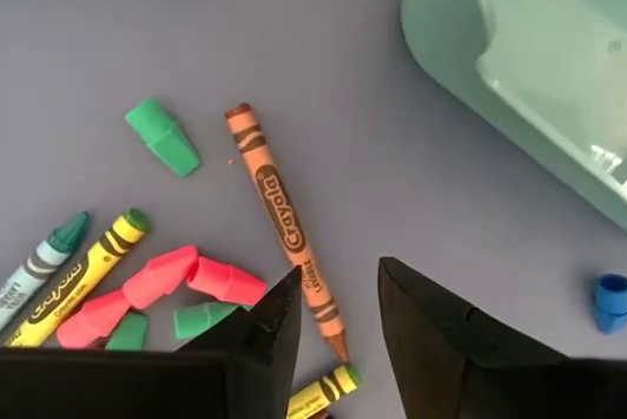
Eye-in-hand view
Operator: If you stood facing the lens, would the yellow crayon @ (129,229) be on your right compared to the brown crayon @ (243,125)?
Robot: yes
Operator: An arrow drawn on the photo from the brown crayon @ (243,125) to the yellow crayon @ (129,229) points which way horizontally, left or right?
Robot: left
